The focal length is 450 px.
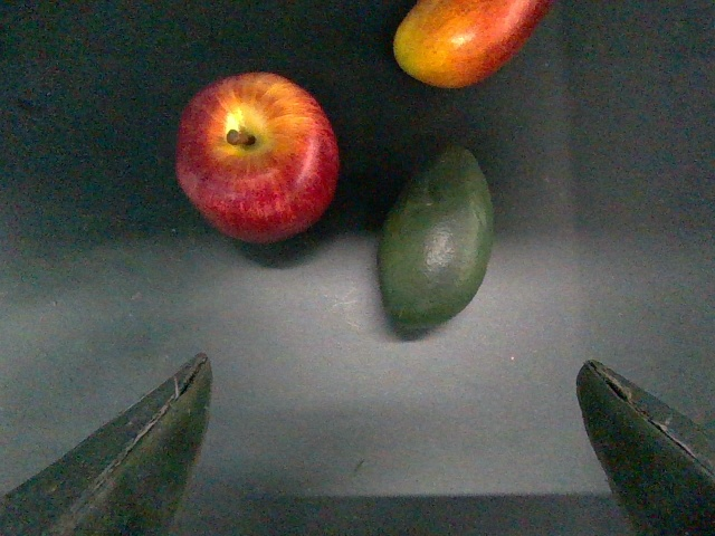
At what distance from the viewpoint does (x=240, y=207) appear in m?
0.192

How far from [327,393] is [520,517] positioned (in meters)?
0.121

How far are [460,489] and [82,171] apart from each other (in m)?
0.281

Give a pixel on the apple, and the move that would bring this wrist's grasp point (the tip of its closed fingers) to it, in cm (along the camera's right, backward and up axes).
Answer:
(258, 156), offset (-5.1, -9.2, 7.3)

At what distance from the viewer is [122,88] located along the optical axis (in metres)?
0.267

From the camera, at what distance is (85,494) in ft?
0.199

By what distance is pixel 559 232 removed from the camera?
25.5 centimetres

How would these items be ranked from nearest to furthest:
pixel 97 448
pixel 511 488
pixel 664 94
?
pixel 97 448, pixel 511 488, pixel 664 94

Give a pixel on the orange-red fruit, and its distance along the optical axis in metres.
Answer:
[469, 38], 0.221 metres

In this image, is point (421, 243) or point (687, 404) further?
point (687, 404)

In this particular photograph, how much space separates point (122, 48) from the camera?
271 millimetres

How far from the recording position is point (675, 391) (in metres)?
0.243

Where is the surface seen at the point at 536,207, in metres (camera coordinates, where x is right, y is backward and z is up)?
(0.104, -0.257, 0.039)

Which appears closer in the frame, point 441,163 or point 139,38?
point 441,163

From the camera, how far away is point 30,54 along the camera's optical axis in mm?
270

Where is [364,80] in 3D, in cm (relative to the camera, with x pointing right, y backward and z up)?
(0.4, -26.6, 11.6)

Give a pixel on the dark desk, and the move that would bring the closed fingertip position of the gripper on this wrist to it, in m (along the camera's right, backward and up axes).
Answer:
(314, 414), offset (-0.031, -0.141, -0.054)

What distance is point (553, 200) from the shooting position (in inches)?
10.15

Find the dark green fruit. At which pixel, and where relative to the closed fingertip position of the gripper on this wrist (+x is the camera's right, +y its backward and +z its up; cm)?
(436, 239), offset (2.8, -10.1, 3.8)

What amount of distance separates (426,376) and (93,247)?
20.3 cm

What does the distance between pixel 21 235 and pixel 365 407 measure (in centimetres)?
22.1
